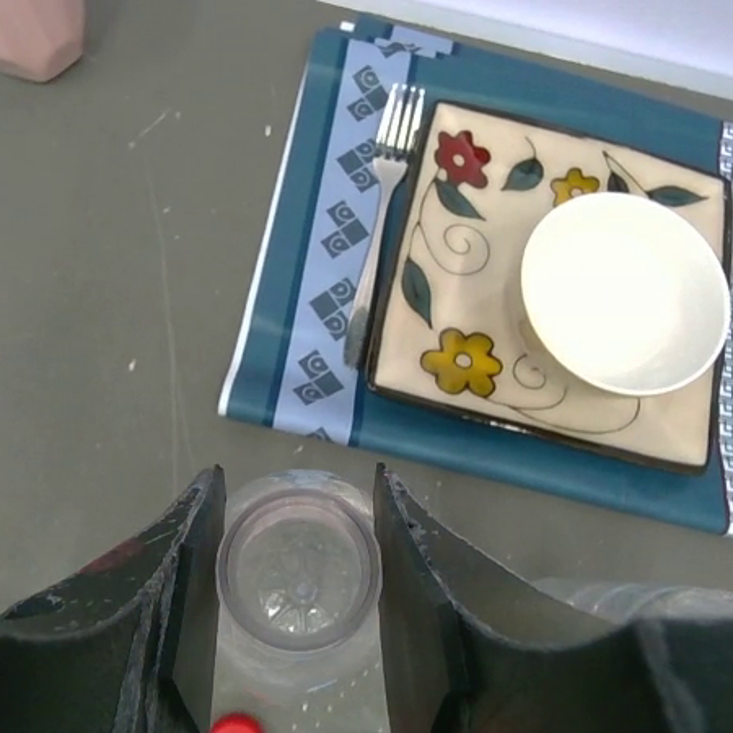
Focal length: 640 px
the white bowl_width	11.6 centimeters
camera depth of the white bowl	36.1 centimeters
